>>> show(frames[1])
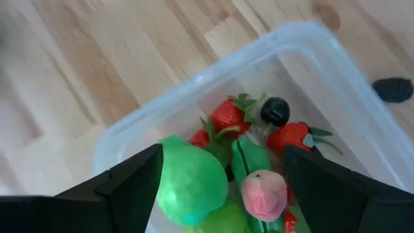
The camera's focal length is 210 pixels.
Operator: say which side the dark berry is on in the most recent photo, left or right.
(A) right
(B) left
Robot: A
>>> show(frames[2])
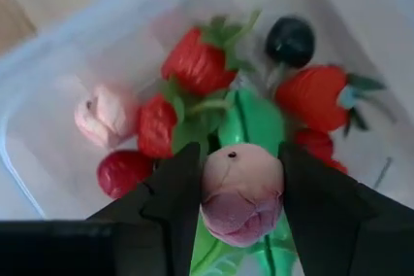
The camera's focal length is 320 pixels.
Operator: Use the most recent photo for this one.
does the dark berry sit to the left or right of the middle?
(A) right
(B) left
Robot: A
